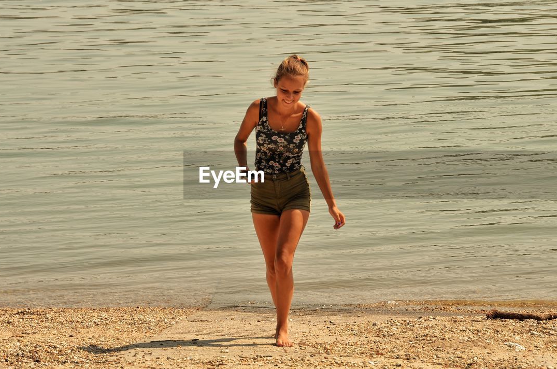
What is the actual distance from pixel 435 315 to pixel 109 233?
7.03m

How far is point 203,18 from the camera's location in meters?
63.0

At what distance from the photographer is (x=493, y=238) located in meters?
20.8

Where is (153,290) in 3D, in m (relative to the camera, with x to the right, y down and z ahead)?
(-1.19, 1.00, 17.59)

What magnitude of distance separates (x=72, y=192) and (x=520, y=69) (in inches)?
813

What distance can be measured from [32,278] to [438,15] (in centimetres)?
4405

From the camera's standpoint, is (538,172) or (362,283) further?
(538,172)

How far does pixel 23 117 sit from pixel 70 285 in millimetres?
17444

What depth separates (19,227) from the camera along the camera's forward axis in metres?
21.9

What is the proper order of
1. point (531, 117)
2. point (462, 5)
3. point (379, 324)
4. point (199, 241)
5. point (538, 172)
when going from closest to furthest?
1. point (379, 324)
2. point (199, 241)
3. point (538, 172)
4. point (531, 117)
5. point (462, 5)

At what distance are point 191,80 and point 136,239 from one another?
21994 millimetres

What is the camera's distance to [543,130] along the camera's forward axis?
32.2m

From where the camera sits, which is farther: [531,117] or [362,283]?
[531,117]

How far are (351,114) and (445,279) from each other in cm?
1765

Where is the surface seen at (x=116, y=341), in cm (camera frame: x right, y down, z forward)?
(-115, 111, 1317)

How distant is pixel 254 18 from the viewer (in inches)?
2444

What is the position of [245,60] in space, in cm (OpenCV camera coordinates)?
(-83, -312, 4702)

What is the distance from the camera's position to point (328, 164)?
28372mm

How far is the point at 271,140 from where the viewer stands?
12.1m

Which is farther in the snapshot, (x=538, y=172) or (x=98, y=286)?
(x=538, y=172)

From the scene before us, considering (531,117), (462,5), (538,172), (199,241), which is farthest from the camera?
(462,5)

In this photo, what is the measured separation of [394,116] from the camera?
3474cm

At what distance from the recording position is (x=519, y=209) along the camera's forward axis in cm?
2318
